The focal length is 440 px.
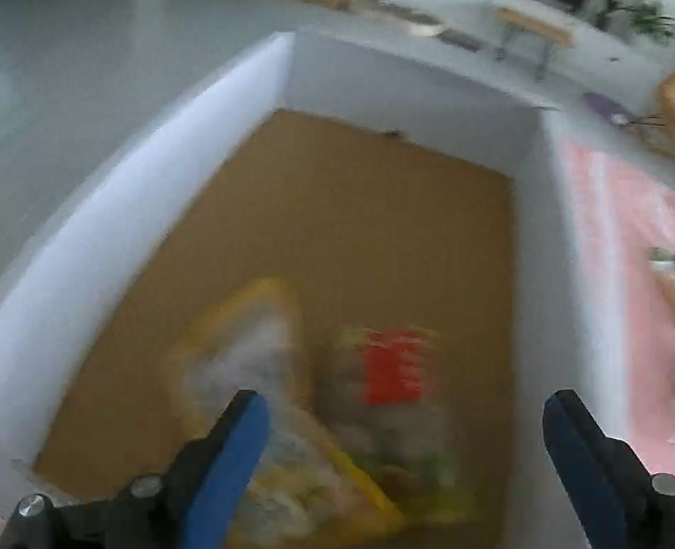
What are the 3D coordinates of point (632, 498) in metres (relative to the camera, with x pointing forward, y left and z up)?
(0.059, -0.053, -0.042)

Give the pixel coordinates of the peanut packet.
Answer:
(246,346)

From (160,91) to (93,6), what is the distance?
4.748ft

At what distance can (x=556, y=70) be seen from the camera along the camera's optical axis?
2386 mm

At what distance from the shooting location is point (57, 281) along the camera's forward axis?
0.215m

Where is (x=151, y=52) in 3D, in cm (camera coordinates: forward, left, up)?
(176.5, 92.1, 104.0)

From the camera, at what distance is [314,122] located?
0.456m

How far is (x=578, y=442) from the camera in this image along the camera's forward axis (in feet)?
0.259

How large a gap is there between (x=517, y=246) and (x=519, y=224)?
29 mm

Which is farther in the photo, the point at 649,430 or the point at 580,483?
the point at 649,430

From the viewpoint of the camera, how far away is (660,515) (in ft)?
0.173

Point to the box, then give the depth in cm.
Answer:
(418,105), 44.3 cm

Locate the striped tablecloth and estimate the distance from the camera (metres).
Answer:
(624, 234), 0.440 metres

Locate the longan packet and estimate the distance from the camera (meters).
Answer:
[397,382], 0.250 meters

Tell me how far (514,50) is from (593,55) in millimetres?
533

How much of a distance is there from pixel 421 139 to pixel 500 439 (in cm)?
33.1

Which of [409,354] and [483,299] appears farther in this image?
[483,299]

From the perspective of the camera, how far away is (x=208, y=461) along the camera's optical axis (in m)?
0.084

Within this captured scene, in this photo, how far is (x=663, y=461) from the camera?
0.252 m

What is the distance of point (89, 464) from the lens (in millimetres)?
204

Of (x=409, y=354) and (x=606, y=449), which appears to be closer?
(x=606, y=449)
